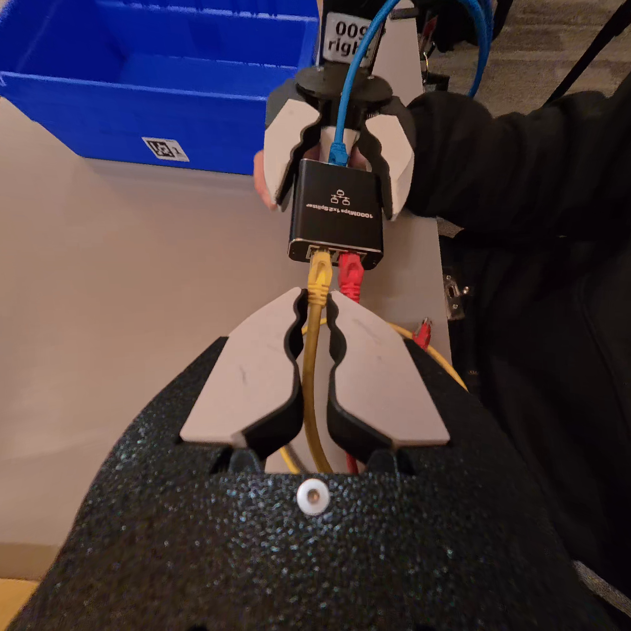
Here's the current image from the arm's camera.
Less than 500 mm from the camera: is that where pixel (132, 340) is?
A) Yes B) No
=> A
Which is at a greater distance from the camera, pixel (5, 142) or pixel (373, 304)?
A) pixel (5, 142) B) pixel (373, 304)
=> A
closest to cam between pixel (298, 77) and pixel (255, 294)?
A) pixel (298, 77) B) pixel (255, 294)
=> A
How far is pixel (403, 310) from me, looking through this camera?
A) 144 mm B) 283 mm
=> B
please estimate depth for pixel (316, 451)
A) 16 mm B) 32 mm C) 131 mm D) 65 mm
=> C
